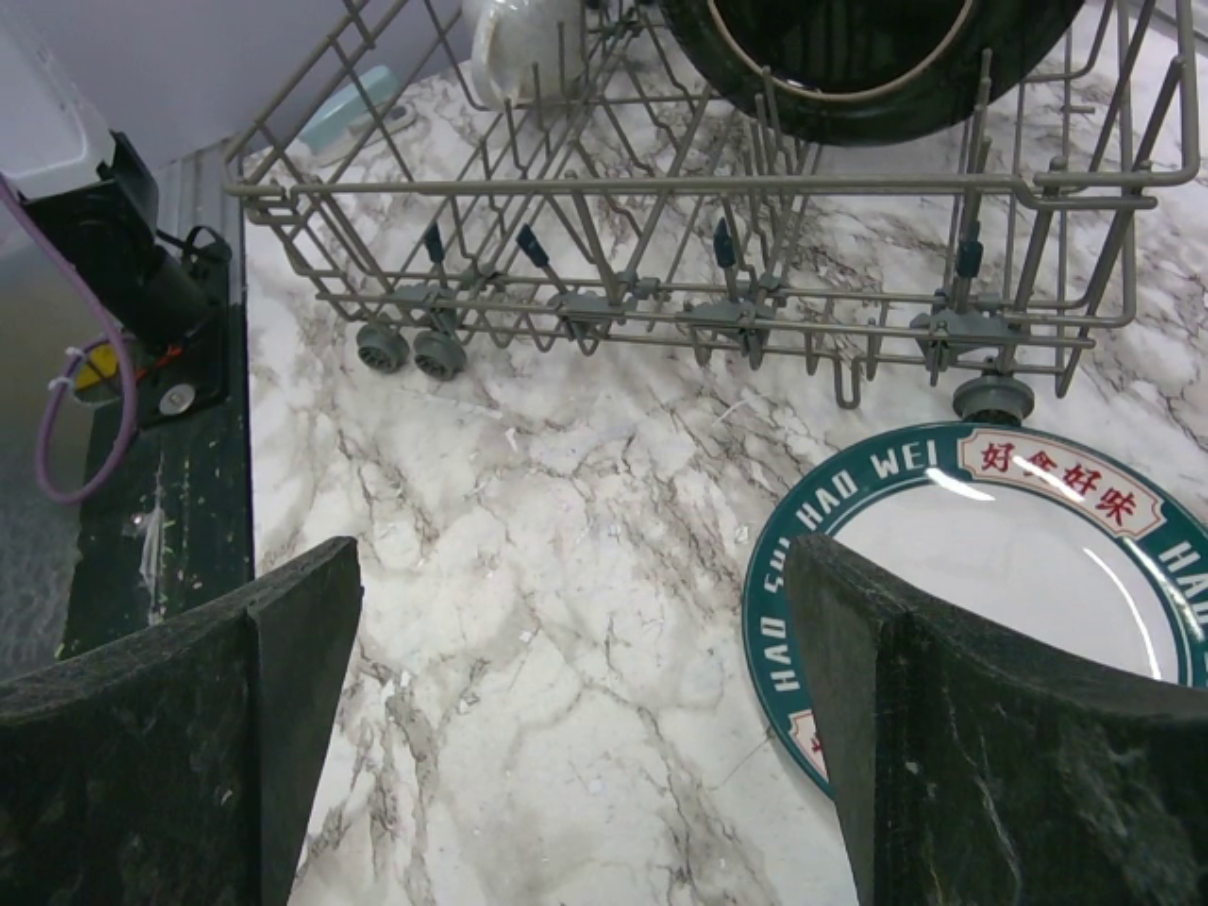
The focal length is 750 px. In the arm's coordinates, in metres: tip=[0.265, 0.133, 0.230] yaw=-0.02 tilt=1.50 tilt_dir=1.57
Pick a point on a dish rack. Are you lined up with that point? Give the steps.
Dish rack: at (627, 212)
Spot straight below the gripper: (702, 780)
Error right in the picture ≈ -0.019 m
Error up in the picture ≈ 0.385 m
Picture right, in the arm's axes = (cos(yaw), sin(yaw)) = (cos(-0.02), sin(-0.02)) = (1.000, -0.020)
Picture up, in the arm's axes = (-sin(yaw), cos(yaw)) = (0.020, 1.000)
Move = error right × picture right + error up × picture up = -0.019 × (1.000, -0.020) + 0.385 × (0.020, 1.000) = (-0.011, 0.385) m
Goal = tip + move = (0.265, 0.133) + (-0.011, 0.385) = (0.254, 0.518) m
Distance to move = √((-0.011)² + 0.385²) = 0.385 m
Lined up (within 0.02 m)? 0.385 ≥ 0.02, so no
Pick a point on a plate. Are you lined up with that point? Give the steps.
Plate: at (1025, 527)
Spot straight below the gripper: (702, 780)
Error right in the picture ≈ 0.163 m
Error up in the picture ≈ 0.100 m
Picture right, in the arm's axes = (cos(yaw), sin(yaw)) = (cos(-0.02), sin(-0.02)) = (1.000, -0.020)
Picture up, in the arm's axes = (-sin(yaw), cos(yaw)) = (0.020, 1.000)
Move = error right × picture right + error up × picture up = 0.163 × (1.000, -0.020) + 0.100 × (0.020, 1.000) = (0.165, 0.097) m
Goal = tip + move = (0.265, 0.133) + (0.165, 0.097) = (0.430, 0.230) m
Distance to move = √(0.165² + 0.097²) = 0.191 m
Lined up (within 0.02 m)? 0.191 ≥ 0.02, so no
